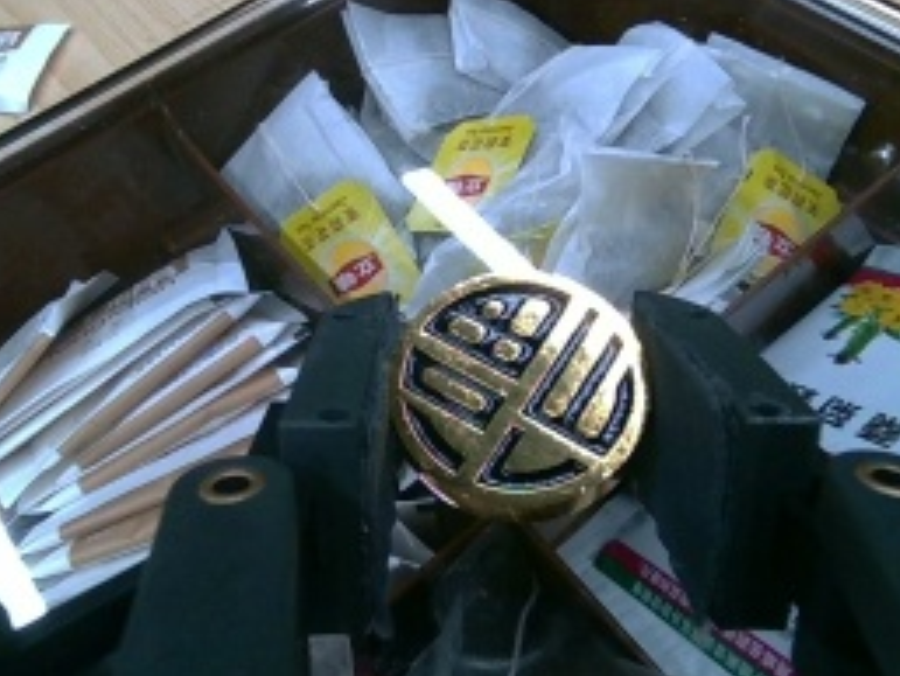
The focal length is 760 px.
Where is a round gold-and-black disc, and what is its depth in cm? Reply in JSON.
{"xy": [523, 394], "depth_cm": 8.2}
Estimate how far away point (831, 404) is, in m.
0.14
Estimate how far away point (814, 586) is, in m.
0.07
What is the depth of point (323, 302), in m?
0.15
